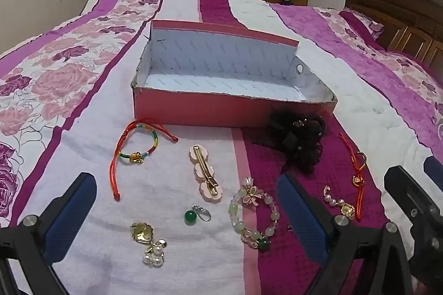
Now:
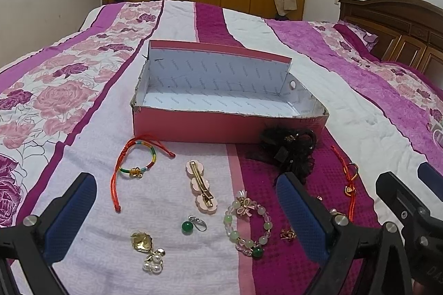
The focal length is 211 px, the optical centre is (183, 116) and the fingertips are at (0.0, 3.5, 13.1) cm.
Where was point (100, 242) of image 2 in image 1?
[98, 233]
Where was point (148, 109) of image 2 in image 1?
[149, 91]
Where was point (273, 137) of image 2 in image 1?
[281, 122]
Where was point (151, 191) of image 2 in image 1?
[152, 178]
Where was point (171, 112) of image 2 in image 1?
[174, 94]
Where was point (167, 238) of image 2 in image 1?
[169, 228]
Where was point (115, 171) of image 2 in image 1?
[115, 156]
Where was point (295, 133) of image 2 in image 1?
[303, 118]
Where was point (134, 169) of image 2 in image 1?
[135, 154]
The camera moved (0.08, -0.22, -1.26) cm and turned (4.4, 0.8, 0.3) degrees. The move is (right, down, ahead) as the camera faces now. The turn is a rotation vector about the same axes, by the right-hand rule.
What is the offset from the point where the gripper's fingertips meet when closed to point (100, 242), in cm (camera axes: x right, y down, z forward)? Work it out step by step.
In image 1: (98, 233)
Lens distortion: too large to triangulate
Depth by eye ≈ 14.1 cm
Right of the camera ≈ -6.9 cm
Down from the camera ≈ 10.5 cm
From the fingertips = (right, down, depth) - fingertips = (-6.9, 10.5, 14.1) - (0.0, 3.5, 13.1) = (-6.9, 7.0, 1.0) cm
Would the fingertips close on that exact spot? no
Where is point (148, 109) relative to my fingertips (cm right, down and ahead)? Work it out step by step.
In image 1: (149, 91)
Lens distortion: small
With the camera's turn undone = (149, 91) rotated by (-4.4, -0.8, -0.3) degrees = (146, 107)
Disparity in x = 146 - 148 = -2 px, too small to triangulate
Depth by eye ≈ 23.1 cm
Right of the camera = (x - centre x) * depth / focal length = (148 - 183) * 23.1 / 211 = -3.8 cm
Down from the camera = (y - centre y) * depth / focal length = (109 - 116) * 23.1 / 211 = -0.8 cm
From the fingertips = (right, down, depth) - fingertips = (-3.8, -0.8, 23.1) - (0.0, 3.5, 13.1) = (-3.8, -4.3, 10.0) cm
Would the fingertips close on that exact spot? no
